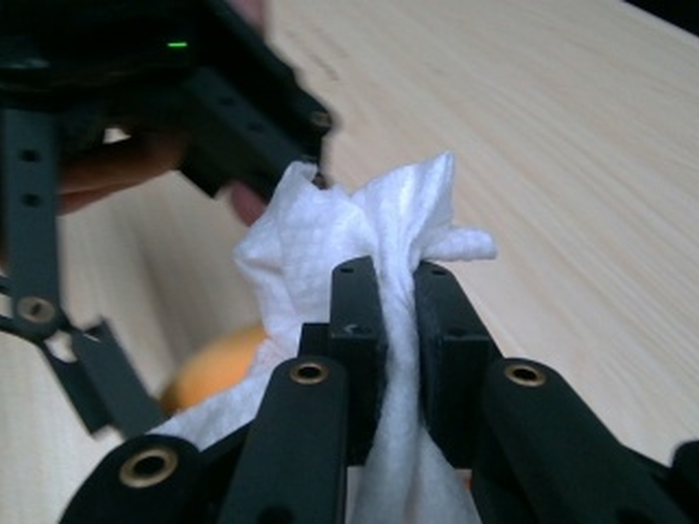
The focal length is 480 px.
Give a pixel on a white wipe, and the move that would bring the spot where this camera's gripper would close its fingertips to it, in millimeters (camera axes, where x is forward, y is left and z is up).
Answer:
(359, 234), offset (-3, 4, 13)

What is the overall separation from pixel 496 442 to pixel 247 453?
3.3 centimetres

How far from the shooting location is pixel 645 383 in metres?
0.218

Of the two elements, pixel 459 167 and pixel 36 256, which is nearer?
pixel 36 256

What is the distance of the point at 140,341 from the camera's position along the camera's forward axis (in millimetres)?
222

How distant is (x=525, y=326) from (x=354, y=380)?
0.598 feet

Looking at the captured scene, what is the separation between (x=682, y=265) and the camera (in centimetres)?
26.5

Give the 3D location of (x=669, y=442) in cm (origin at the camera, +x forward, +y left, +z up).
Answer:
(20.1, -13.5, -7.6)

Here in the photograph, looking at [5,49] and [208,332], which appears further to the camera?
[208,332]

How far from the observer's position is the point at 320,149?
0.147 metres

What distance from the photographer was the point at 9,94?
4.09 inches

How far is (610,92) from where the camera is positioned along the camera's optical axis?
1.243 feet

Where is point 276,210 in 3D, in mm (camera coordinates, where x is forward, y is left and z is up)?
(114, 18, 12)

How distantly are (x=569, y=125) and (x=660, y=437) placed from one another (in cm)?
22.9

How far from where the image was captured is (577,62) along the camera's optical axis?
16.07 inches

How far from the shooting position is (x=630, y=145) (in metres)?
0.335

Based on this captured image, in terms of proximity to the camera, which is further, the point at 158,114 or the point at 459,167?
the point at 459,167

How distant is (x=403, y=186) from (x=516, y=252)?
0.546ft
